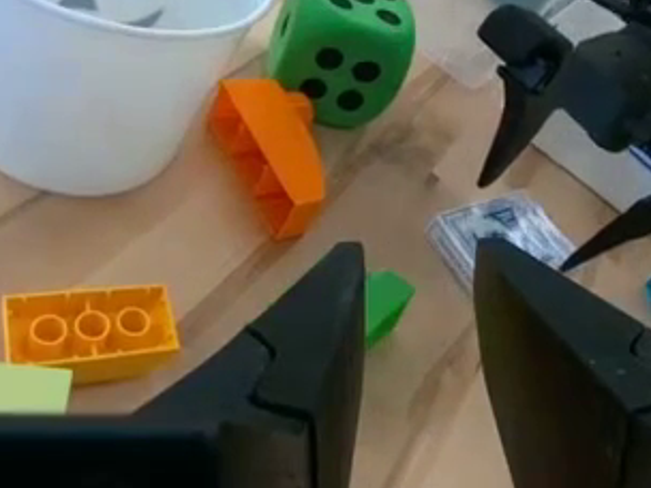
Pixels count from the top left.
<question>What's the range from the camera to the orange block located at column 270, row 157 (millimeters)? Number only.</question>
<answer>374</answer>
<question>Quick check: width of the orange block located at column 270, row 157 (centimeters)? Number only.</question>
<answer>5.0</answer>
